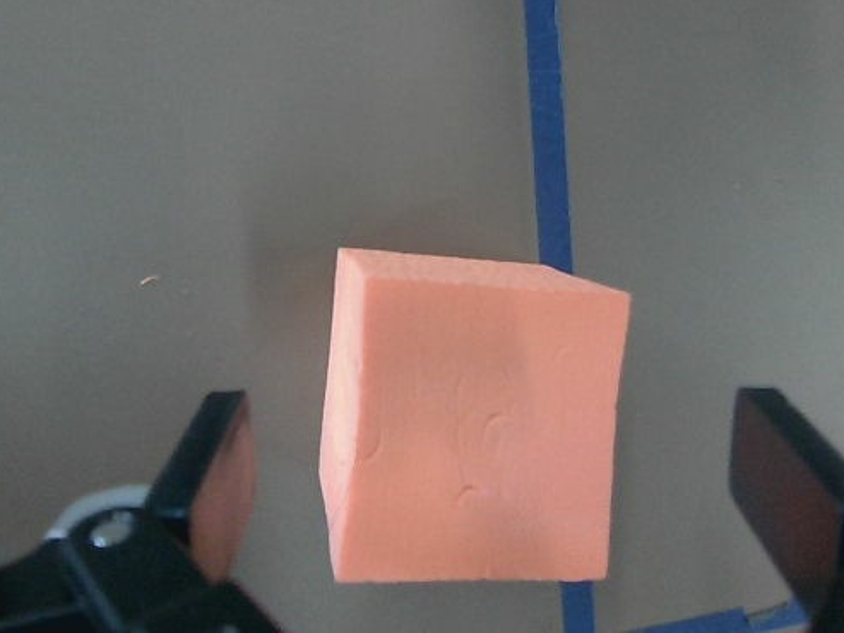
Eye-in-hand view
To aim at the orange block at pixel x=469, y=414, where should the TCP go, across and up or down (mm)? Just the number. Count right and down as positive. -> (-4, 2)
